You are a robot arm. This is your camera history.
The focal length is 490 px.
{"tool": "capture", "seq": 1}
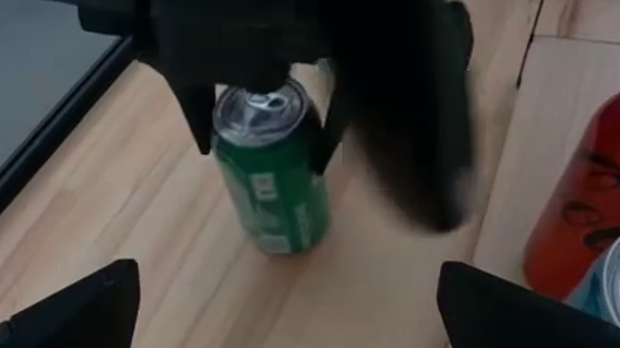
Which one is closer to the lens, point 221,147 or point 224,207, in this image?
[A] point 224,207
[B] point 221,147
[B] point 221,147

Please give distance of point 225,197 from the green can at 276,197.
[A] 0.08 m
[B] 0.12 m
[B] 0.12 m

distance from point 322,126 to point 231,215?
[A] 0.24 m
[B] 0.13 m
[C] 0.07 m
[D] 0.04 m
[B] 0.13 m

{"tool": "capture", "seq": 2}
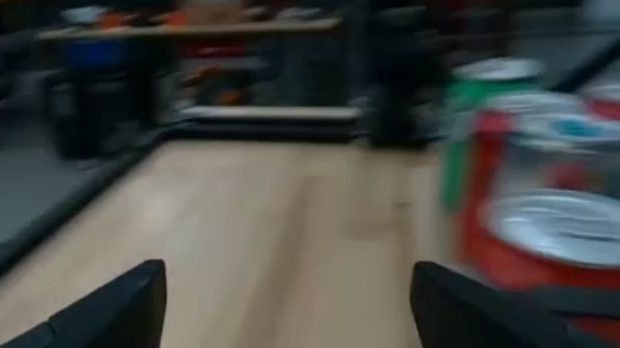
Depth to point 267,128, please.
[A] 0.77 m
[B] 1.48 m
[A] 0.77 m

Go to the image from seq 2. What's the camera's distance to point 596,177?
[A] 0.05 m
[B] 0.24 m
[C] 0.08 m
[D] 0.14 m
[B] 0.24 m

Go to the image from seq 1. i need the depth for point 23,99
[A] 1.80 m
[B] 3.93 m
[A] 1.80 m

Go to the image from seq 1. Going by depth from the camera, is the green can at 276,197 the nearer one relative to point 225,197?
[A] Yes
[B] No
[A] Yes

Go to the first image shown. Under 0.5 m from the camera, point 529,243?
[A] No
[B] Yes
[B] Yes

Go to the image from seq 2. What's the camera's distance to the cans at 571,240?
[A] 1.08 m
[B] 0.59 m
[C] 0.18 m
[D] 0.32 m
[C] 0.18 m

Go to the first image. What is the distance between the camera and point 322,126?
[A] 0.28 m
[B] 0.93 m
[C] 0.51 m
[A] 0.28 m

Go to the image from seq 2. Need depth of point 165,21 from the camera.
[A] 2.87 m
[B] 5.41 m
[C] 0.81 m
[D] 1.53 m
[A] 2.87 m

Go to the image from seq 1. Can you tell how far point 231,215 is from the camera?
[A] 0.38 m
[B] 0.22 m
[A] 0.38 m

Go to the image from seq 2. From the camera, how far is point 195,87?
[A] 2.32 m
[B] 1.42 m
[A] 2.32 m

